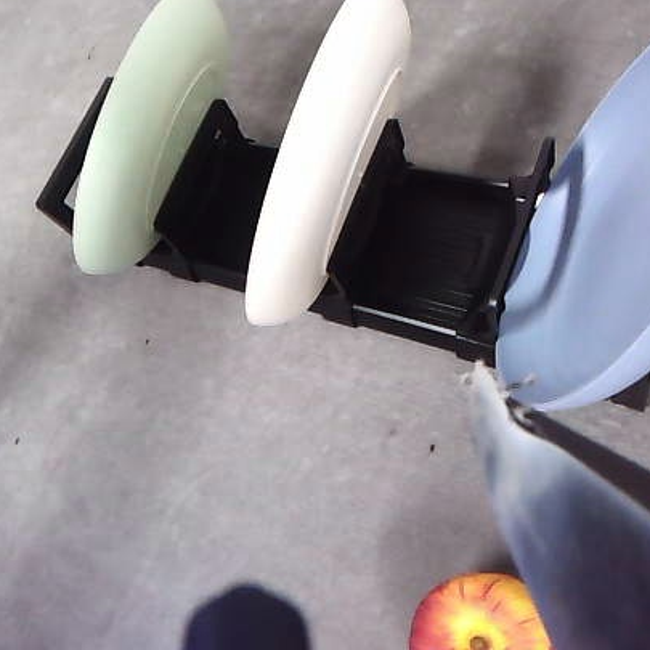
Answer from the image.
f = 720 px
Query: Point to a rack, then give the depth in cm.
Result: (432,257), 46.0 centimetres
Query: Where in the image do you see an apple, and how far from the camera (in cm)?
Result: (480,617), 32.0 centimetres
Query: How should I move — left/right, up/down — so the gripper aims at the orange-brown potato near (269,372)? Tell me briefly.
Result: This image doesn't seem to have an orange-brown potato in it.
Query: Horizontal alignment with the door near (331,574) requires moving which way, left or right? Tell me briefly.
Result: I can't tell, because I don't see any door.
